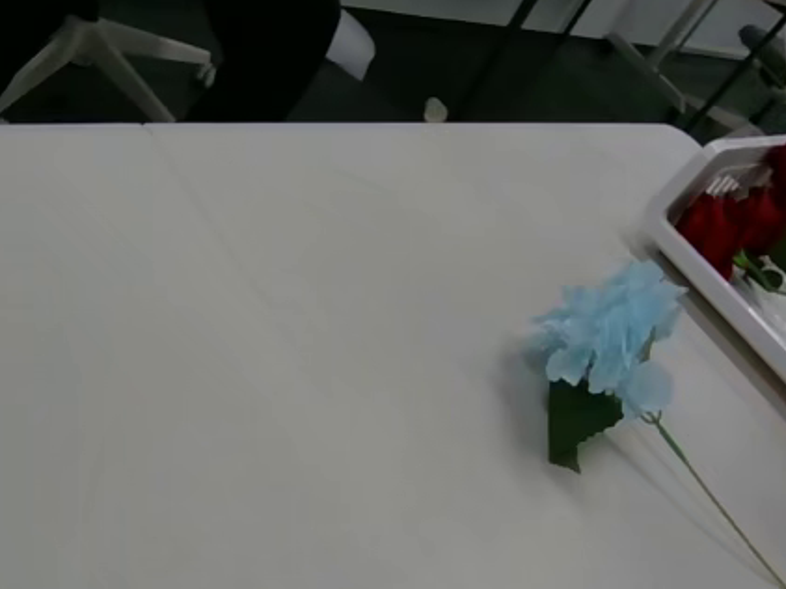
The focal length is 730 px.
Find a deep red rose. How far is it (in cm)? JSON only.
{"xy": [716, 232], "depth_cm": 74.8}
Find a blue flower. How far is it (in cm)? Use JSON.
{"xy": [611, 336], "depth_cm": 49.3}
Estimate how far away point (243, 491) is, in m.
0.399
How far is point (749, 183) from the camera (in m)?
0.857
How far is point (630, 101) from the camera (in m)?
3.327
